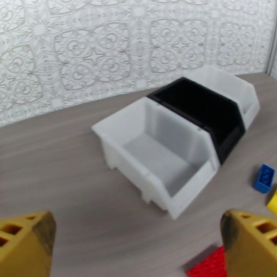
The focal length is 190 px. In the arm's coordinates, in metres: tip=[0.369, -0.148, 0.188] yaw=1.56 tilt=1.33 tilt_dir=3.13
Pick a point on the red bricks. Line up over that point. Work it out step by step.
Red bricks: at (211, 264)
Where the gripper would land: (139, 266)
Offset right in the picture ≈ 0.096 m
Offset up in the picture ≈ -0.012 m
Picture right, in the arm's axes = (cos(yaw), sin(yaw)) = (cos(1.56), sin(1.56)) = (0.011, 1.000)
Picture up, in the arm's axes = (-sin(yaw), cos(yaw)) = (-1.000, 0.011)
Move = offset right * picture right + offset up * picture up = 0.096 * (0.011, 1.000) + (-0.012) * (-1.000, 0.011) = (0.013, 0.096) m
Goal = tip + move = (0.369, -0.148) + (0.013, 0.096) = (0.382, -0.052) m
Distance to move = sqrt(0.013^2 + 0.096^2) = 0.097 m
Lined up to begin with (within 0.02 m)? 0.097 >= 0.02, so no
